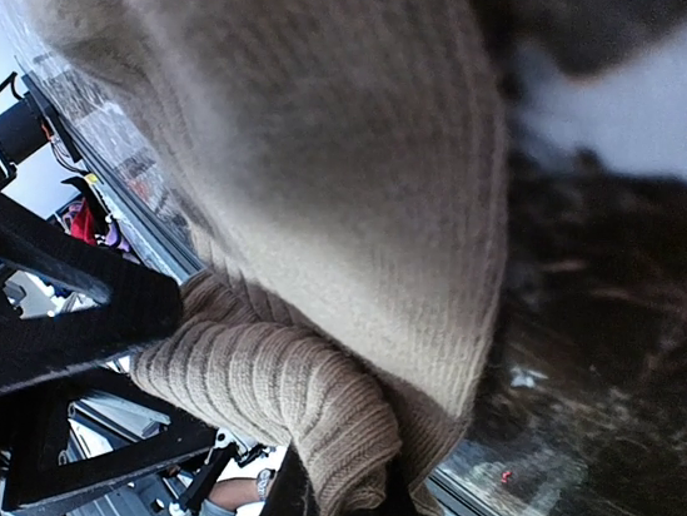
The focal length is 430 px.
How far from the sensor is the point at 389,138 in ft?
0.116

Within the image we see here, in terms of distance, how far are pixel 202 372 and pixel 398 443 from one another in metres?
0.045

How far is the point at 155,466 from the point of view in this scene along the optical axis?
10.8cm

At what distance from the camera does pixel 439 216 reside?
0.037 m

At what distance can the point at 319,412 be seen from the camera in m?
0.069

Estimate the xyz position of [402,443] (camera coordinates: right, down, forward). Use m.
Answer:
(0.011, 0.033, 0.071)

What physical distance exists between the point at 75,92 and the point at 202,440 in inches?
6.03

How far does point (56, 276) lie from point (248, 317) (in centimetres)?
4.9

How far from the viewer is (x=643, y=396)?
0.104 feet

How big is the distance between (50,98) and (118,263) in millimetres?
307

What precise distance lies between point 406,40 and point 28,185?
0.734 m

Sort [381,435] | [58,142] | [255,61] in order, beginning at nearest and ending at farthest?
1. [255,61]
2. [381,435]
3. [58,142]

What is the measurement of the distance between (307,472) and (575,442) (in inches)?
1.64

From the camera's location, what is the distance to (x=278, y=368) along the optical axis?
7.7 cm

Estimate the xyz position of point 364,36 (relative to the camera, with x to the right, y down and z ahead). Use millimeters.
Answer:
(2, -17, 30)

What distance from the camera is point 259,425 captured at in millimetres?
83

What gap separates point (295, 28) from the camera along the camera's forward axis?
0.111 ft

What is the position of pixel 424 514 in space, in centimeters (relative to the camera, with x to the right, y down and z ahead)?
(1.4, 4.3, 6.2)

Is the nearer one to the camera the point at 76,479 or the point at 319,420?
the point at 319,420

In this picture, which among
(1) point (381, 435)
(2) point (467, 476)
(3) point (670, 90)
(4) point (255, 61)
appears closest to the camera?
(3) point (670, 90)

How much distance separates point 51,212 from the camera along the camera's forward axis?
2.051ft

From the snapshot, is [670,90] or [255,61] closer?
[670,90]
